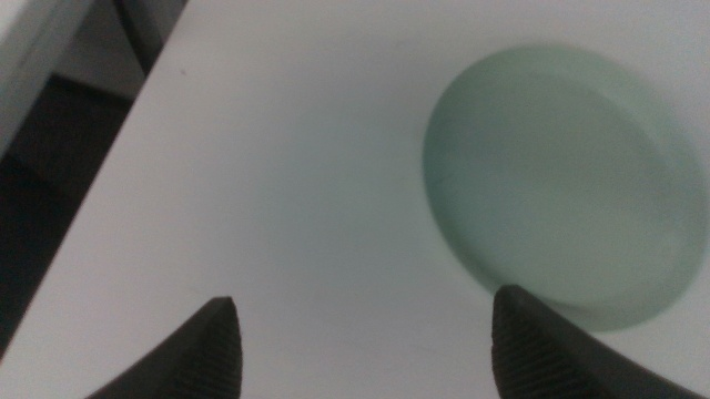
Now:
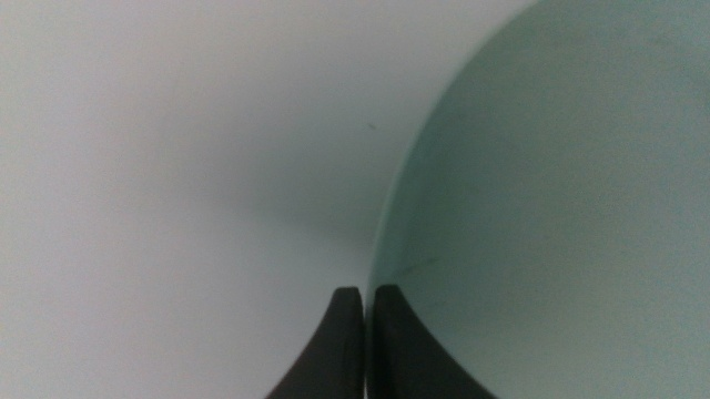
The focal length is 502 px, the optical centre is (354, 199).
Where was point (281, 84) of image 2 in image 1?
[371, 111]
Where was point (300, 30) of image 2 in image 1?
[379, 86]
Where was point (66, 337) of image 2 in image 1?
[279, 222]
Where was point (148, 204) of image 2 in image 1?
[313, 164]
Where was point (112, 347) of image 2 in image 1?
[299, 227]
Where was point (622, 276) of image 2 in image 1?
[557, 202]
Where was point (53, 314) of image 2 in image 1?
[273, 211]
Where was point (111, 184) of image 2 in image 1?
[296, 155]
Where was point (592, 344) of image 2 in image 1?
[543, 236]
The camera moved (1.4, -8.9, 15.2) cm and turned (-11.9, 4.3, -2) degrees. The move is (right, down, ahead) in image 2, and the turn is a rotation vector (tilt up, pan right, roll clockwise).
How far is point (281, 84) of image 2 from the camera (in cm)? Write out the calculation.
Same point in image 1: (371, 111)
Lens distortion: small
Without the rotation = (371, 111) rotated by (11.9, -4.3, 2) degrees = (338, -2)
Parallax in y = -2 - 84 = -86 px
Pixels from centre = -2 - 199 = -201 px
Depth = (focal length * move down - pixels from centre * move ahead) / parallax = (502 * (-8.9) - (-201) * 15.2) / (-86) = (-4467.8 - (-3055.2)) / (-86) = -1412.6 / (-86) = 16.4 cm
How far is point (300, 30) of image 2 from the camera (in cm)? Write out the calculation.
Same point in image 1: (379, 86)
Lens distortion: small
Without the rotation = (379, 86) rotated by (11.9, -4.3, 2) degrees = (348, -30)
Parallax in y = -30 - 30 = -60 px
Pixels from centre = -30 - 199 = -229 px
Depth = (focal length * move down - pixels from centre * move ahead) / parallax = (502 * (-8.9) - (-229) * 15.2) / (-60) = (-4467.8 - (-3480.8)) / (-60) = -987 / (-60) = 16.4 cm
